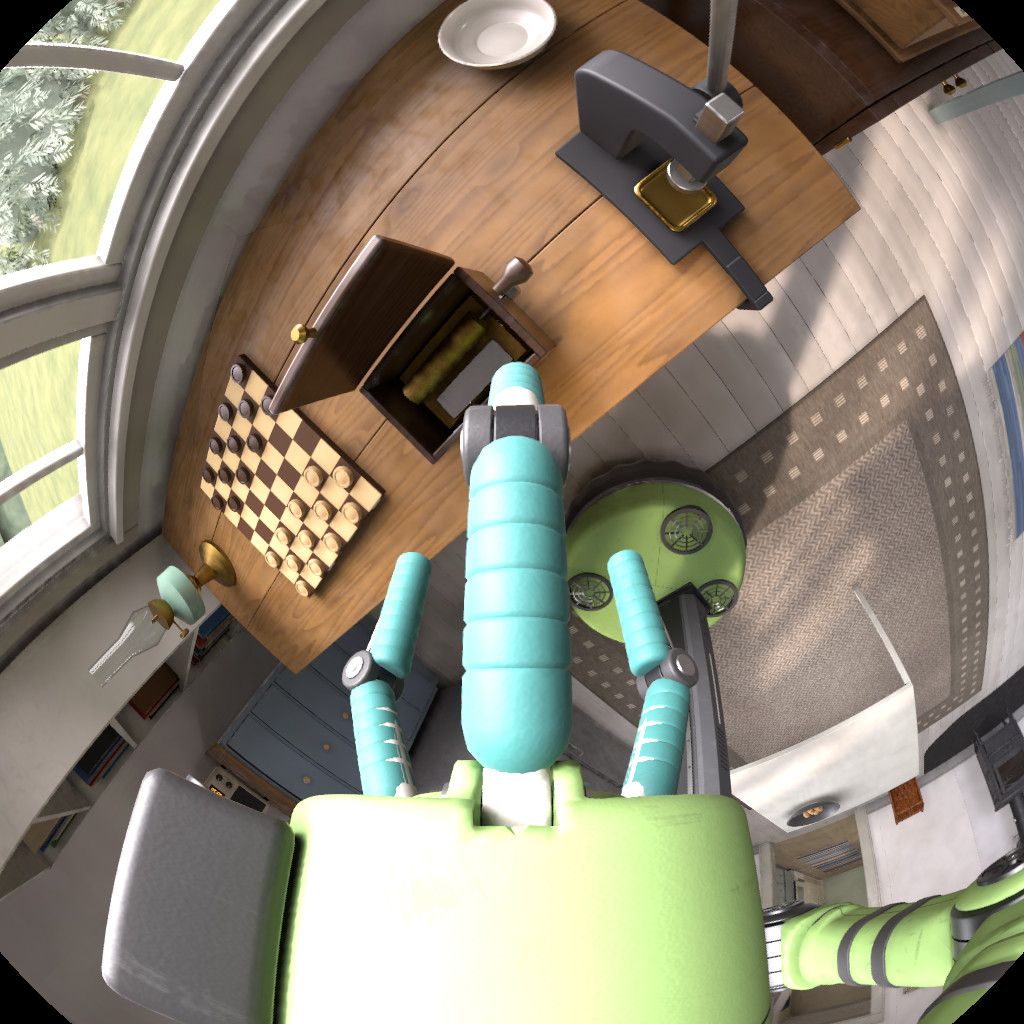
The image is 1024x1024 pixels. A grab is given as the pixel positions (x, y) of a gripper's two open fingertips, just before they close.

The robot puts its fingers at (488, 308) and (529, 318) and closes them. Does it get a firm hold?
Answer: No

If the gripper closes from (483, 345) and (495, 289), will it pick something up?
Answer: No

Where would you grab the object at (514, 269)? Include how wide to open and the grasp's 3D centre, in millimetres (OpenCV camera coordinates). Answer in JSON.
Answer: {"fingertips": [[512, 243], [518, 313]], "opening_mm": 64, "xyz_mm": [3, -200, 310]}

